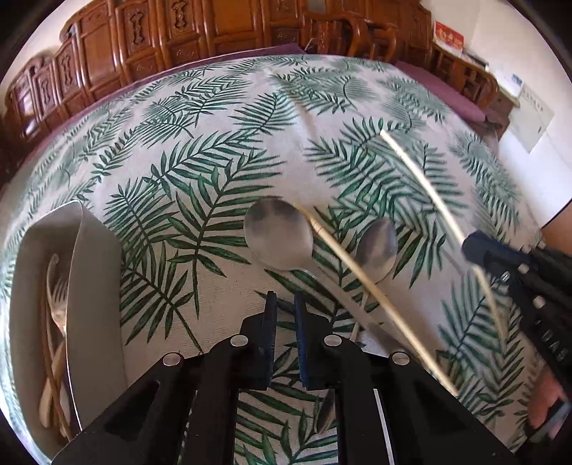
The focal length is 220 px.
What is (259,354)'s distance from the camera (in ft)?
0.231

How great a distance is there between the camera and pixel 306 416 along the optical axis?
0.100 metres

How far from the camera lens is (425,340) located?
0.118 m

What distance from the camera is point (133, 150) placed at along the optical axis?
0.205m

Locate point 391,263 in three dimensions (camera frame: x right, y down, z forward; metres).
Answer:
(0.074, 0.014, 0.142)

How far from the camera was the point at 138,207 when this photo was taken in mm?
161

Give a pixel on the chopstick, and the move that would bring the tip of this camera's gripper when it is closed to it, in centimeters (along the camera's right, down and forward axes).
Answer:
(358, 272), offset (4.7, -1.6, 0.7)

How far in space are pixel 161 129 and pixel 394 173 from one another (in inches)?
10.92

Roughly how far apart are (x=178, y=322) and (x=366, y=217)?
15.5 cm

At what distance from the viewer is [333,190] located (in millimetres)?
172

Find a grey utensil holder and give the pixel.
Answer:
[97,272]

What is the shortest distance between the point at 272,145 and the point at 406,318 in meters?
0.187

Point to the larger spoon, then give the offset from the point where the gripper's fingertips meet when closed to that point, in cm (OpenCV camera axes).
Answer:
(279, 232), offset (-0.4, -4.2, 1.7)

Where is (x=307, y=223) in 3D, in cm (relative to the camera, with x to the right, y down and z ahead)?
(1.5, -1.4, 15.2)

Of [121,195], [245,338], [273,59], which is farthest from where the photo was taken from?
[273,59]

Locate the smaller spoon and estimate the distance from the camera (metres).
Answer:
[376, 250], 0.144 metres

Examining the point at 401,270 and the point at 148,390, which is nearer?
the point at 148,390

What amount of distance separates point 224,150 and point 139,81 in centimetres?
46.3

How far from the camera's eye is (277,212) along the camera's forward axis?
0.488 feet

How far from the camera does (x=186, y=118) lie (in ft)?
0.751

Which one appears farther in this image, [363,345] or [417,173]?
[417,173]
